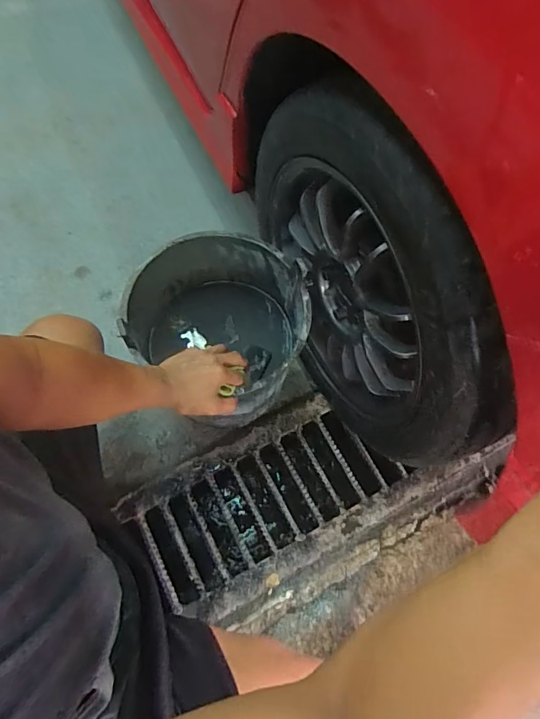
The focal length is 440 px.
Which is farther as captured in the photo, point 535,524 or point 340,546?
point 340,546

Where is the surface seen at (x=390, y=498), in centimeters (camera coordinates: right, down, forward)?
(24.7, 28.5, 90.1)

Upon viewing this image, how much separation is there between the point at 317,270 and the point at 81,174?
0.869 m

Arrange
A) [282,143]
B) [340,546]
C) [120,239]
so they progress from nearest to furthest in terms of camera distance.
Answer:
[282,143] < [340,546] < [120,239]

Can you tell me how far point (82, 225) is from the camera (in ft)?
3.629

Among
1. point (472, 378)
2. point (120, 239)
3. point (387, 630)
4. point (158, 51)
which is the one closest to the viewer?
point (387, 630)

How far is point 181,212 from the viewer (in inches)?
44.74

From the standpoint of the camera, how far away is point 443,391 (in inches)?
19.95

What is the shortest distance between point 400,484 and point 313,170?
63.6 centimetres

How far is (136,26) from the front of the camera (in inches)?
49.57

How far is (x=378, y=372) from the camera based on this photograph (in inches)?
27.13

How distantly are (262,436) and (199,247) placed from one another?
0.405m

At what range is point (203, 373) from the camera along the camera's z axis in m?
0.629

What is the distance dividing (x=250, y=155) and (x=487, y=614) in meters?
0.860

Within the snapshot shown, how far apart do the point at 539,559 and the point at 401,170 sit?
381 millimetres

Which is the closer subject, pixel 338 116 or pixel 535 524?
pixel 535 524

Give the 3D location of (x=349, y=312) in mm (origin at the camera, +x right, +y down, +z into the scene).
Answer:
(134, -78, 740)

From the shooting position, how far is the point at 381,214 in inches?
20.13

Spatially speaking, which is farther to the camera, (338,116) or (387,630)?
(338,116)

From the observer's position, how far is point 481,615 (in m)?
0.237

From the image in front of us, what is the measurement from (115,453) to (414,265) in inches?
27.60

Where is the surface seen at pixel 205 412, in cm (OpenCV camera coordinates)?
(-9.4, 7.6, 63.6)

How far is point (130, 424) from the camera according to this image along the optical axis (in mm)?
924
